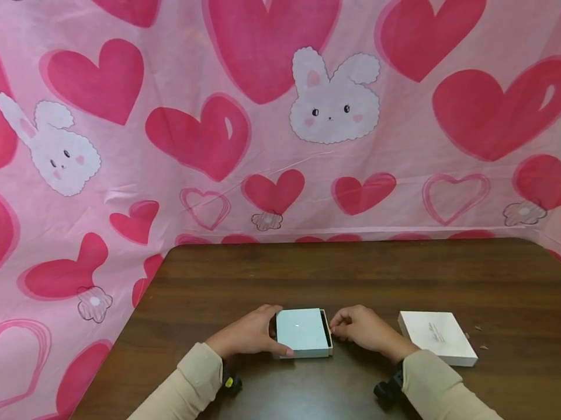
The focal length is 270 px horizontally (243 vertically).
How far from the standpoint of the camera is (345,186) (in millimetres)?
687

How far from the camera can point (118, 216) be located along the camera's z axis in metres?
0.61

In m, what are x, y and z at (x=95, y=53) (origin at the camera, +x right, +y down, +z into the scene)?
(-0.326, -0.308, 0.444)

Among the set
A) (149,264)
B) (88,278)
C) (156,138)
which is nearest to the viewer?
(88,278)

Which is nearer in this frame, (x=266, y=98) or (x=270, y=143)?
(x=266, y=98)

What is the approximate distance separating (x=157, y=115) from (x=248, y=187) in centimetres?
27.5

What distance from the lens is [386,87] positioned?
0.54m

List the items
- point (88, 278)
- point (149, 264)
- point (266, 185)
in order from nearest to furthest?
point (88, 278) < point (266, 185) < point (149, 264)

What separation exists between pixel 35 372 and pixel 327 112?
0.71 meters

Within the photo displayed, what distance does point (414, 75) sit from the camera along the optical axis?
1.786 feet

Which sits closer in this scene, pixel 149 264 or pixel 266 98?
pixel 266 98

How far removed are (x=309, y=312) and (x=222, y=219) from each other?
14.09 inches

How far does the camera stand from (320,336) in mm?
526

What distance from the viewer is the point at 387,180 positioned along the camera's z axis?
68.7cm

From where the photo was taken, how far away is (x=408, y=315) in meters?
0.56

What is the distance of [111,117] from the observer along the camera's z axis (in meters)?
0.51

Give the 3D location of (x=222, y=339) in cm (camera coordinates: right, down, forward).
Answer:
(-10.1, 24.8, 45.9)

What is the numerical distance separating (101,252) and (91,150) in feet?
0.78

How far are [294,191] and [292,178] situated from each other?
4.1cm

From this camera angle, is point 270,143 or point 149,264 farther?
point 149,264

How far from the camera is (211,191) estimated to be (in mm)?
700

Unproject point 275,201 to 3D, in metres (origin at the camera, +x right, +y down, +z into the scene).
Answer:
(-0.015, -0.025, 0.713)

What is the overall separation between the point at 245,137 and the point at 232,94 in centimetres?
9.9
